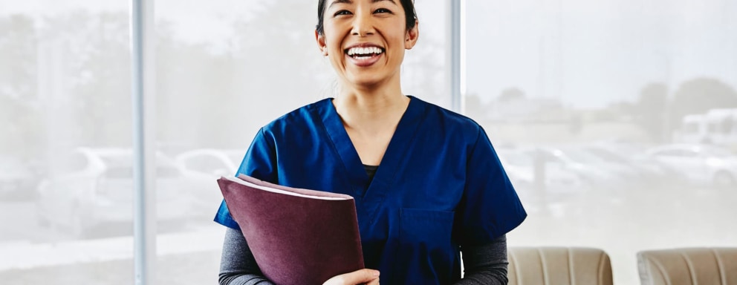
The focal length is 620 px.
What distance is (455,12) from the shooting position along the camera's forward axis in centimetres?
270

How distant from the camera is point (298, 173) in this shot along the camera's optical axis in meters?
1.08

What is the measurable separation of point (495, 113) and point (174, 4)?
1399 millimetres

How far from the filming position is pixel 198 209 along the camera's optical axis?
246 centimetres

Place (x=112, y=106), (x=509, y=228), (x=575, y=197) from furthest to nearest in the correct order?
(x=575, y=197), (x=112, y=106), (x=509, y=228)

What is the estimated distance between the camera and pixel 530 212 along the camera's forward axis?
9.05 feet

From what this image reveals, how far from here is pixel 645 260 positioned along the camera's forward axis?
206 cm

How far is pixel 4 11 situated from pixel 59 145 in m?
0.48

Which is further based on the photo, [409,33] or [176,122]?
[176,122]

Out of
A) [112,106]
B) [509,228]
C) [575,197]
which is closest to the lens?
[509,228]

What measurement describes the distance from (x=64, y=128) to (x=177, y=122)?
39 centimetres

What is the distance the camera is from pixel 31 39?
6.92ft

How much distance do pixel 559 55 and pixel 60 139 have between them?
2.02 m

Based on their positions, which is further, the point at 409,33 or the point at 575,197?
the point at 575,197

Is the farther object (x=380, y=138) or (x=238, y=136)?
(x=238, y=136)

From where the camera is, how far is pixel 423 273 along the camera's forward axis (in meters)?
1.04

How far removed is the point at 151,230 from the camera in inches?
93.4

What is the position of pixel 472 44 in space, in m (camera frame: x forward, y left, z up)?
(2.71, -0.45, 0.43)

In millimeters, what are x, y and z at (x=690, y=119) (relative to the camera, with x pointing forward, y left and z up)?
(2797, -1451, 102)

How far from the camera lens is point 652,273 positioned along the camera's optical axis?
2.04 m

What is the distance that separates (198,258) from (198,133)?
19.7 inches

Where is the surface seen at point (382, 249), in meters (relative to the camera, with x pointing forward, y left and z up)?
(1.03, -0.02, -0.18)

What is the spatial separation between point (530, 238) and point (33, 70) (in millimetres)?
2086
